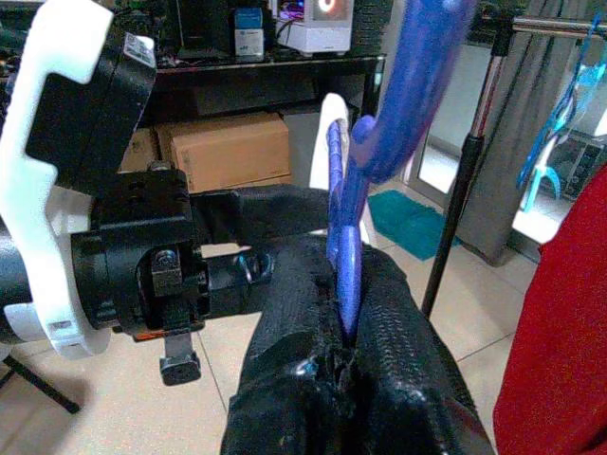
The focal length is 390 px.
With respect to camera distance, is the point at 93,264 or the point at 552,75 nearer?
the point at 93,264

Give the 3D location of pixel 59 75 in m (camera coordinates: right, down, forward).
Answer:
(-0.057, -0.035, 0.091)

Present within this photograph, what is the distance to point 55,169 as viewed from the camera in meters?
0.099

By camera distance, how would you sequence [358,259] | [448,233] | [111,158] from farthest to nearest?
[448,233], [111,158], [358,259]

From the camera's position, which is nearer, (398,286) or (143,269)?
(398,286)

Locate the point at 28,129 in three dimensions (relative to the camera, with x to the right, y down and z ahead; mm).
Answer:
(-66, -23, 93)

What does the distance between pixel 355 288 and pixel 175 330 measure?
88 mm

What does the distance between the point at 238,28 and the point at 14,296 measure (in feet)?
3.619

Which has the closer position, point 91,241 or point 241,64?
point 91,241

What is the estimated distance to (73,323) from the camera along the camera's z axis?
115 mm

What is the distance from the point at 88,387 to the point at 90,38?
105.5cm

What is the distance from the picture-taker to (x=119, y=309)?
0.123 metres

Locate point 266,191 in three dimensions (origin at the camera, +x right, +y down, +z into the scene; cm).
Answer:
(-1.5, -1.3, 16.1)

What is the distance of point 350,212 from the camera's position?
0.232ft

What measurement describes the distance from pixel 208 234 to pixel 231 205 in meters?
0.018

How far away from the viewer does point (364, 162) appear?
5.9 cm

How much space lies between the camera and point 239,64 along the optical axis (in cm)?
104.2

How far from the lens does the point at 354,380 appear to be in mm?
60

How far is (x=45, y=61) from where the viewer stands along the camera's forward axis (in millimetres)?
89

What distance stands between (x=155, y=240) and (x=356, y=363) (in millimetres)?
84

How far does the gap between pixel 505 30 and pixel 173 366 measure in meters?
0.625

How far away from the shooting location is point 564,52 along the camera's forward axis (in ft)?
3.049

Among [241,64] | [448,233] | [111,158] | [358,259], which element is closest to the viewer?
[358,259]
